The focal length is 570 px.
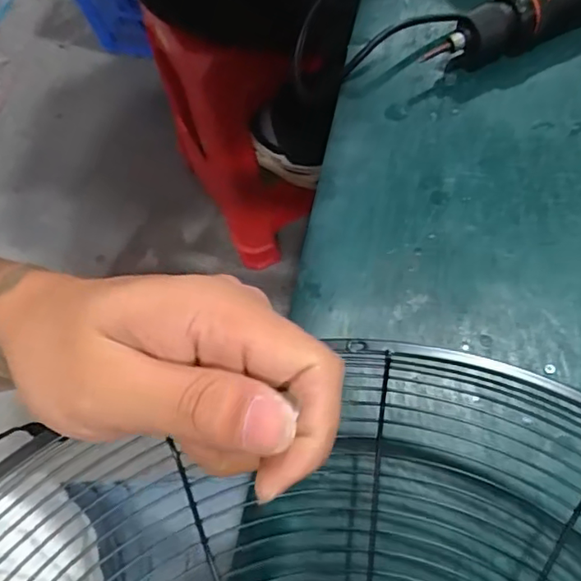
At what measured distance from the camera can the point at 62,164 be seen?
6.267ft

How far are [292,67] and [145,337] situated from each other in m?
0.667

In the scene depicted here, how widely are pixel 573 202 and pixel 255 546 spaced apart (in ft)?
1.010

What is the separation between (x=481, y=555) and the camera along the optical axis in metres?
0.307

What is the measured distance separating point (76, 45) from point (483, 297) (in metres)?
1.556

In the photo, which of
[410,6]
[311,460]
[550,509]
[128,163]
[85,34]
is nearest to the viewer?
[311,460]

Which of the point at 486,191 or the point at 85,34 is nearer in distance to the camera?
the point at 486,191

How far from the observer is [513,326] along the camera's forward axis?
35.5cm

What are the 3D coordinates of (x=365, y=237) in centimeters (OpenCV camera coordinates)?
(5.2, -3.7, 39.2)

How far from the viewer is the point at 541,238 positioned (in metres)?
0.379

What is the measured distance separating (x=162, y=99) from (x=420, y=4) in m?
1.183

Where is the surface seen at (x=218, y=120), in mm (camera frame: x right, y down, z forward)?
(-118, -281, 960)

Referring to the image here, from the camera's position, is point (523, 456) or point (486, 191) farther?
point (486, 191)

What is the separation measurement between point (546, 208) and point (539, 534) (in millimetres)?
216

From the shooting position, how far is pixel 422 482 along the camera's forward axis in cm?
32.3

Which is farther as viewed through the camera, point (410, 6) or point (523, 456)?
point (410, 6)

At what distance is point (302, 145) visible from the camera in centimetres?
93.2

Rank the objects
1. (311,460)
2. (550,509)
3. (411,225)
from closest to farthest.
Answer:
1. (311,460)
2. (550,509)
3. (411,225)

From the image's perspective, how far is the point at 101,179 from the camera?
189.8 centimetres

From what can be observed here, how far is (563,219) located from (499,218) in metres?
0.046

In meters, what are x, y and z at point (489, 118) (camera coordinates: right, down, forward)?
(0.151, -0.130, 0.420)

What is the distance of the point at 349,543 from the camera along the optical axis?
12.43 inches

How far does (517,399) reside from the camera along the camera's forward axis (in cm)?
31.3
